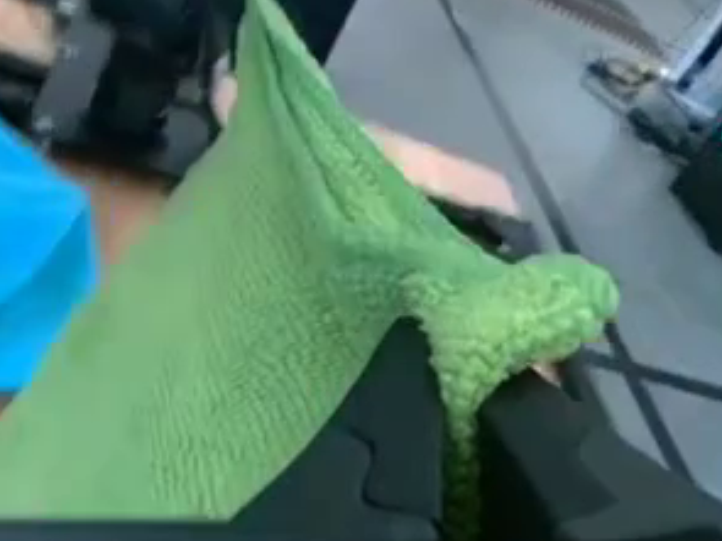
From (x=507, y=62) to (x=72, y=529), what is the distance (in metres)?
3.750

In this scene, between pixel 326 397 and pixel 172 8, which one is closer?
pixel 326 397

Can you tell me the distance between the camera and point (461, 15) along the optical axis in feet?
12.405

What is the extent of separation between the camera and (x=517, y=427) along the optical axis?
7.6 cm

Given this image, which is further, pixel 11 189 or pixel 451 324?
pixel 11 189

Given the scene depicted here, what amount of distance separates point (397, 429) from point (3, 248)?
0.394 metres

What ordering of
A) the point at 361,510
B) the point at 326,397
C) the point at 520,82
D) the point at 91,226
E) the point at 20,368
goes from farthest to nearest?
the point at 520,82 > the point at 91,226 > the point at 20,368 > the point at 326,397 > the point at 361,510

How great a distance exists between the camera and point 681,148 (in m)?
3.617

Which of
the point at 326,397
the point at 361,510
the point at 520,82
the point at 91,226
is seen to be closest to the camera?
the point at 361,510

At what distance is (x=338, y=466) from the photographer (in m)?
0.067

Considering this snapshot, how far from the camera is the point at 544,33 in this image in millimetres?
4156

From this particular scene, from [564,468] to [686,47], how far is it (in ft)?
15.148

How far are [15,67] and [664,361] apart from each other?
7.284 feet

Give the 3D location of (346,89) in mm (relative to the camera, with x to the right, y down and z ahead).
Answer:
(-52, -624, 2715)

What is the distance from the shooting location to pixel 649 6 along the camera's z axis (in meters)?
4.959

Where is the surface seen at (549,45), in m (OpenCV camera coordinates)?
(0.963, -1.155, 4.038)

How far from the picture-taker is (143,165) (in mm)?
548

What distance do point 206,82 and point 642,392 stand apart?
1.959 metres

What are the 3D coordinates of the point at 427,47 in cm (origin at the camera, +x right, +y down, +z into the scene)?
(27.5, -93.3, 329.7)

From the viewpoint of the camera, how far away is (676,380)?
7.731 ft

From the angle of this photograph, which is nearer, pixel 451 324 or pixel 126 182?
pixel 451 324

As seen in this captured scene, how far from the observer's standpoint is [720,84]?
12.740 feet

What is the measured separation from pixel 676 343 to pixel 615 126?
4.828 ft
